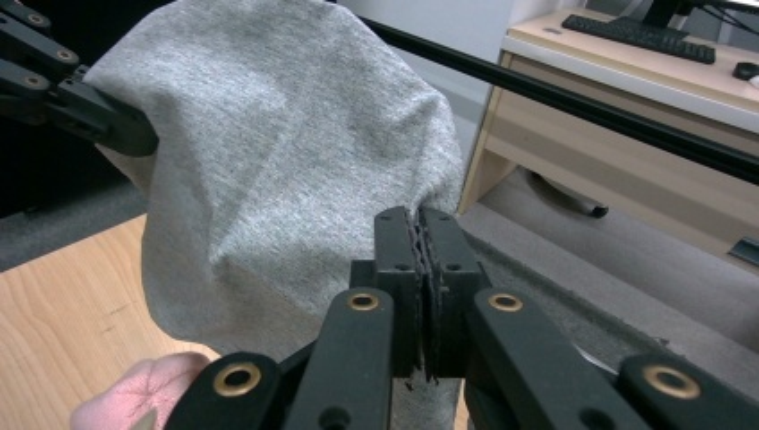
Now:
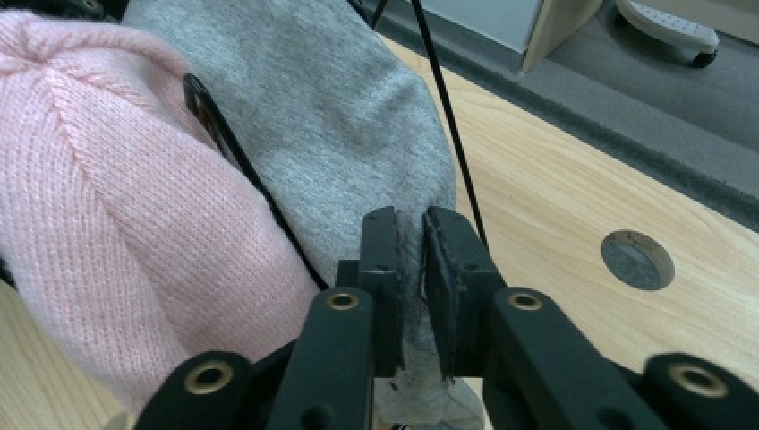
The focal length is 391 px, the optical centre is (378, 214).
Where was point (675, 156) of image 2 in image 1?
[582, 294]
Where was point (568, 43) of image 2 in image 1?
[495, 190]
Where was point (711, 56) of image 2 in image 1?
[605, 209]
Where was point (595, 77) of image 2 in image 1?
[517, 221]
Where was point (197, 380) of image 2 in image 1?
on the gripper
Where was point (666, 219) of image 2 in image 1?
hidden
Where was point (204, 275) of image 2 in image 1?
out of view
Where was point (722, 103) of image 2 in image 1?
[616, 248]
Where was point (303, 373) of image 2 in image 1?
on the gripper
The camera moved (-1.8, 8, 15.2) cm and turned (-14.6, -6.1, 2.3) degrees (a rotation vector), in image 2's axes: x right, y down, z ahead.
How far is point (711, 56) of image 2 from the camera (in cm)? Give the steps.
In image 1: (605, 209)
Lens distortion: small
Corrected for the turn = (605, 209) rotated by (14.6, 6.1, -2.3) degrees = (673, 91)
Parallax in x = 673 - 711 = -38 px
Pixels from centre = 673 - 378 = 295 px
Depth = (focal length * move right - pixels from centre * move ahead) / parallax = (391 * (-1.8) - 295 * 15.2) / (-38) = (-703.8 - 4484) / (-38) = -5187.8 / (-38) = 136.5 cm
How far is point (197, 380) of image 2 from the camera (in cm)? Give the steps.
In image 1: it moves with the camera, so can't triangulate
Depth by eye ≈ 5.7 cm
